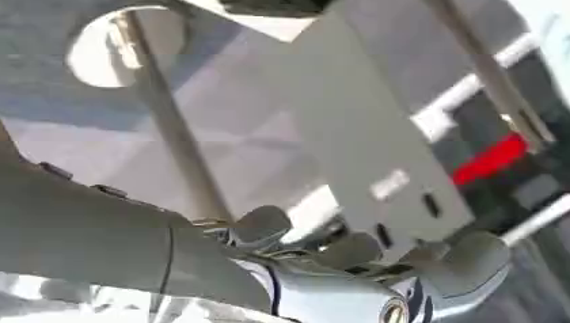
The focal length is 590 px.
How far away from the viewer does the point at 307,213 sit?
3.409 m

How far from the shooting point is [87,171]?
2.065 m

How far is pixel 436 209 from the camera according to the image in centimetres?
97.0

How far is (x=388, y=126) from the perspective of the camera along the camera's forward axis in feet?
3.412

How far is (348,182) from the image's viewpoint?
1.048 m

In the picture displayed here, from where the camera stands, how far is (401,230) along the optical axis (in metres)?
0.985

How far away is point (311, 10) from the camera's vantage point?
547mm

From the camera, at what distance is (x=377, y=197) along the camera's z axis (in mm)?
1015
